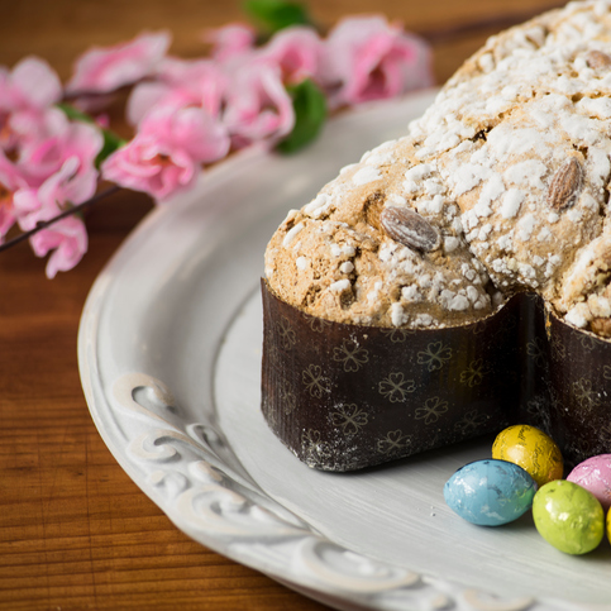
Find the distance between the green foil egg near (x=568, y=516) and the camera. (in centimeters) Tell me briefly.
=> Roughly 44.7 centimetres.
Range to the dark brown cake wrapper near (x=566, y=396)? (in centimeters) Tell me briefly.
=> 48.5 centimetres or so.
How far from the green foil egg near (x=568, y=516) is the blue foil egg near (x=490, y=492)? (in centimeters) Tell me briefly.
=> Looks like 2.7 centimetres.
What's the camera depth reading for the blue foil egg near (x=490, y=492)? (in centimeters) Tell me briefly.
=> The depth is 45.8 centimetres.
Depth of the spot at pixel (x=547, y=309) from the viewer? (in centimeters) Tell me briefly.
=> It's 48.0 centimetres away.
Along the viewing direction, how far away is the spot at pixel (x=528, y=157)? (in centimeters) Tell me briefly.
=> It's roughly 48.7 centimetres from the lens.
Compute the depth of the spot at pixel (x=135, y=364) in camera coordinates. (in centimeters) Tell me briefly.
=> 53.3 centimetres from the camera.
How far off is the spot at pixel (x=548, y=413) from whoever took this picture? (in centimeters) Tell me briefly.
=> Around 50.0 centimetres.
